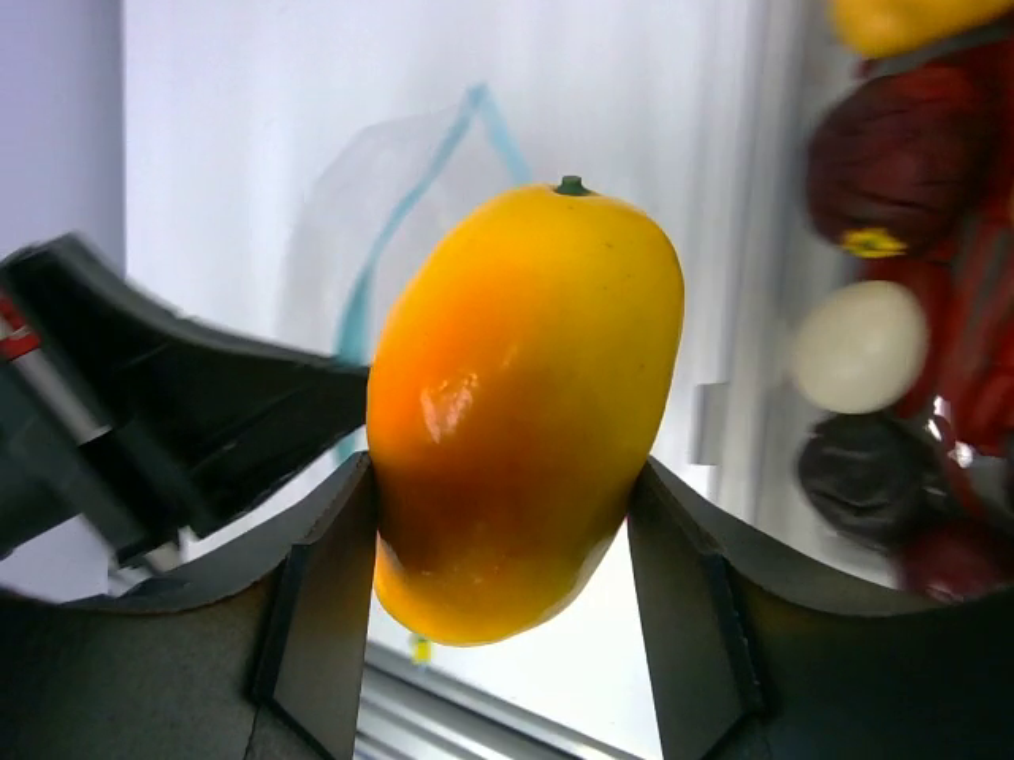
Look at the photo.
To put the yellow-orange pepper at (875,27) at the image centre by turning the camera, should the camera turn left or right?
right

Suppose a haze effect is added that grows stronger toward the top of the picture; which of the yellow-orange pepper at (875,27) or the yellow fruit at (526,357) looks hazier?
the yellow-orange pepper

Which way should the camera pan to bring the yellow-orange pepper at (875,27) to the middle of the frame: right or left?
right

Taking x as the pixel column, increasing rightward, which object would argmin over x return: the yellow fruit at (526,357) or the dark red wrinkled fruit at (895,157)?
the yellow fruit

If the aim is to nudge the white egg at (861,347) so it ends up further from the yellow fruit at (526,357), should the gripper contact the white egg at (861,347) on its left or right side from the camera's perspective?
left

